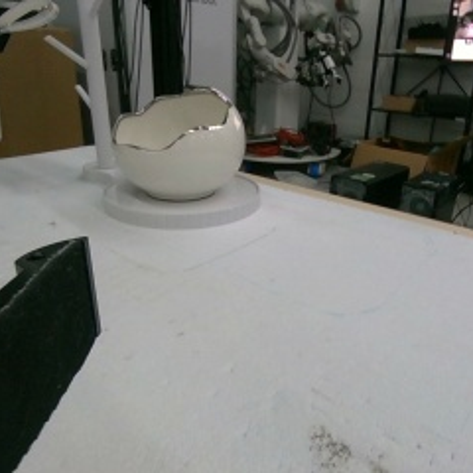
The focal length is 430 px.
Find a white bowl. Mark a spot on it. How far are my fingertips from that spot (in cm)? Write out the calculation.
Where the fingertips would meet: at (287, 261), depth ≈ 11.2 cm
White bowl: at (188, 136), depth ≈ 38.3 cm
Ahead = object depth - fingertip depth = 38.3 - 11.2 = 27.1 cm
Right of the fingertips ≈ -6.7 cm
Down from the fingertips ≈ -9.5 cm
Distance = sqrt(ahead^2 + right^2 + down^2) = sqrt(27.1^2 + (-6.7)^2 + (-9.5)^2) = 29.5 cm
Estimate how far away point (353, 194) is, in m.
1.690
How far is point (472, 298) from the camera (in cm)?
29.3
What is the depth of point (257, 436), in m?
0.183
